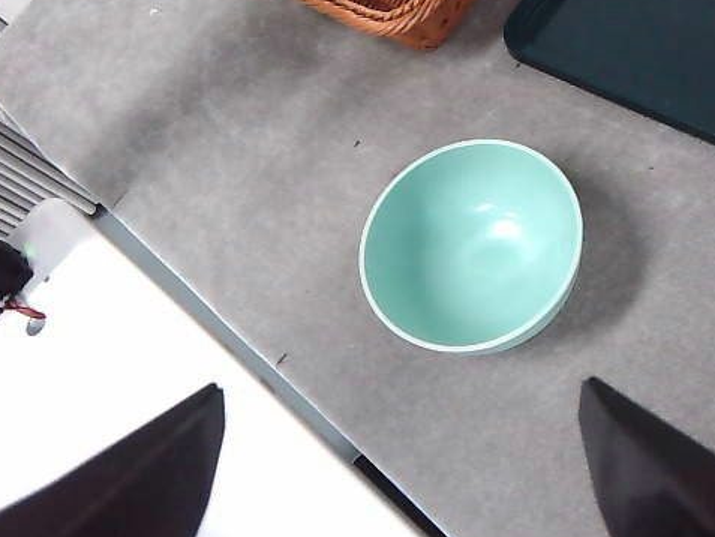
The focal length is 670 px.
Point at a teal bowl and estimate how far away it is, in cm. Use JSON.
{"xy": [471, 242], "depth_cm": 40.4}
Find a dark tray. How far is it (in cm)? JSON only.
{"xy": [705, 5], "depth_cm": 41.1}
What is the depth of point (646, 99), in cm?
40.0
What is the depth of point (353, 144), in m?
0.479
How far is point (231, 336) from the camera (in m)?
0.465
